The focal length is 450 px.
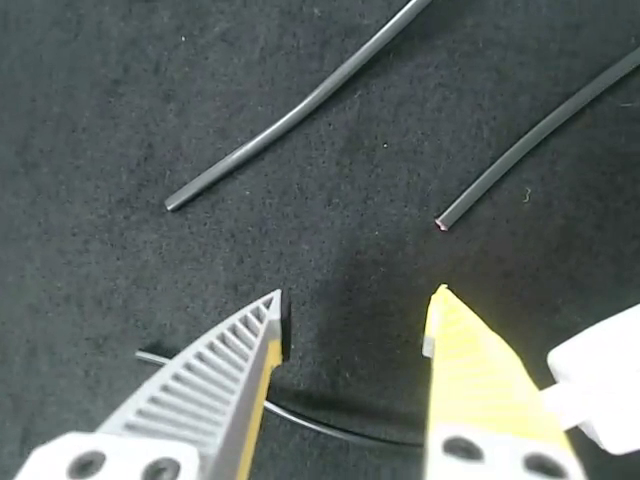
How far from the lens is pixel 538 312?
139 mm

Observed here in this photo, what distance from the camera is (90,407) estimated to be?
0.154 m

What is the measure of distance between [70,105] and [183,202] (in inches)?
2.03

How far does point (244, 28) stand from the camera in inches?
5.83

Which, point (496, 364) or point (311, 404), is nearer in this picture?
point (496, 364)

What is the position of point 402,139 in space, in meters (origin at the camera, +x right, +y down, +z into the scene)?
(0.030, -0.030, 0.143)

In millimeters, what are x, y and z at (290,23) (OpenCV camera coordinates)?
(-6, -68, 146)

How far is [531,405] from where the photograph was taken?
84 mm

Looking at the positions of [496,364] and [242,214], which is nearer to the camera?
[496,364]

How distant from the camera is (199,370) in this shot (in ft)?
0.309

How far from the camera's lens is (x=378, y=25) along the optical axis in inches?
5.66

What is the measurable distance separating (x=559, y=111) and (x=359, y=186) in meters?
0.064

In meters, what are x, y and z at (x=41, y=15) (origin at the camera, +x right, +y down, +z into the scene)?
(-0.091, -0.075, 0.155)

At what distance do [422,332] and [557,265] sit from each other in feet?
0.149

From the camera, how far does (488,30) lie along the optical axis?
0.141 m

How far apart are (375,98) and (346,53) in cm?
1.7

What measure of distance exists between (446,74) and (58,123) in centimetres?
12.9

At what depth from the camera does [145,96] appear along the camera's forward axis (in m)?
0.152

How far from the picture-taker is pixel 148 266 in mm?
152

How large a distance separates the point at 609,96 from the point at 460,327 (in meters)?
0.088
